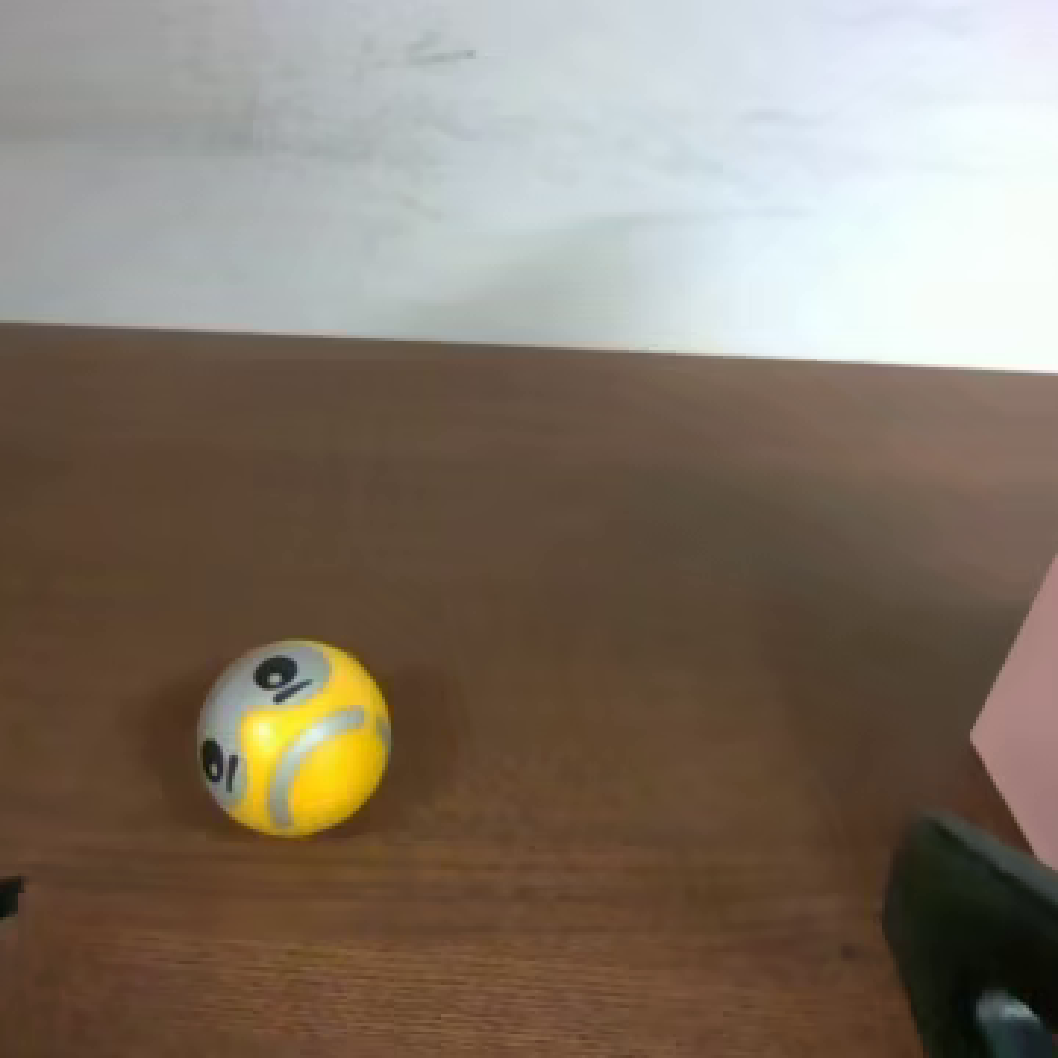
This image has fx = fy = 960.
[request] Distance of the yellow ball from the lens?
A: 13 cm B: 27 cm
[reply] B
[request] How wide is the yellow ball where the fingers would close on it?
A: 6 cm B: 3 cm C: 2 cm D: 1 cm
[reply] A
